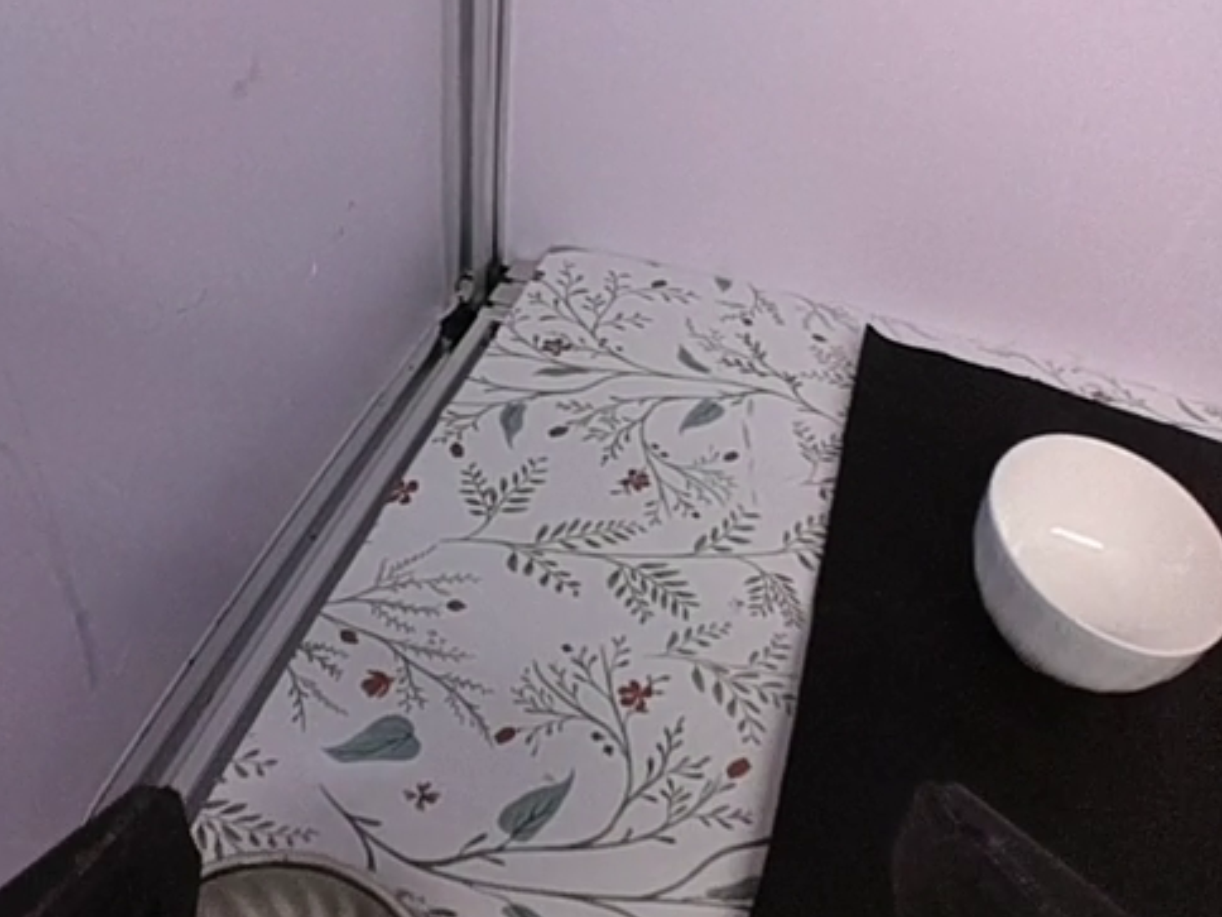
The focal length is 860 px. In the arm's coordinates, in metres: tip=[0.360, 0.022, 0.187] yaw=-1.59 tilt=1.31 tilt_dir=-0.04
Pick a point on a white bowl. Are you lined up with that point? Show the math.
White bowl: pixel (1109, 584)
Where the gripper would land, going straight down: below the picture
Error right in the picture ≈ 0.258 m
Error up in the picture ≈ 0.153 m
Picture right, in the arm's axes = (cos(yaw), sin(yaw)) = (cos(-1.59), sin(-1.59)) = (-0.019, -1.000)
Picture up, in the arm's axes = (-sin(yaw), cos(yaw)) = (1.000, -0.019)
Move = error right · picture right + error up · picture up = 0.258 · (-0.019, -1.000) + 0.153 · (1.000, -0.019) = (0.148, -0.261) m
New position = tip + move = (0.360, 0.022) + (0.148, -0.261) = (0.508, -0.239) m
Length of the move = √(0.148² + (-0.261)²) = 0.300 m
Lined up (within 0.02 m)? 0.300 ≥ 0.02, so no
